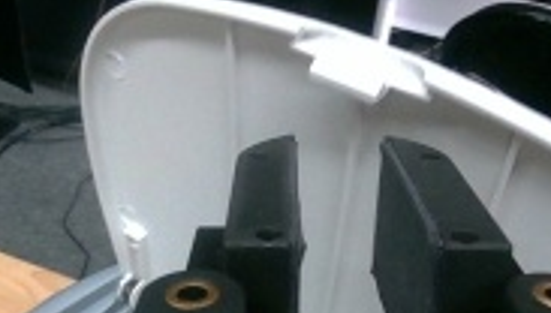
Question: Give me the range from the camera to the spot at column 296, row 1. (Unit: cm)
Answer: I'd estimate 217.3 cm.

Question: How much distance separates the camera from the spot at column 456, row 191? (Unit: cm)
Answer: Around 8.7 cm.

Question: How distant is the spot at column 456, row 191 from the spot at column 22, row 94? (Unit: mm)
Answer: I get 1762 mm.

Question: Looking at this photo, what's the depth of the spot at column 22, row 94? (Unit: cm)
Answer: Around 170.3 cm.

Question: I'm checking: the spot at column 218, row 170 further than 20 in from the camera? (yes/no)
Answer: No

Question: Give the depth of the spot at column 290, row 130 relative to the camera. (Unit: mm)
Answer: 152 mm or so.

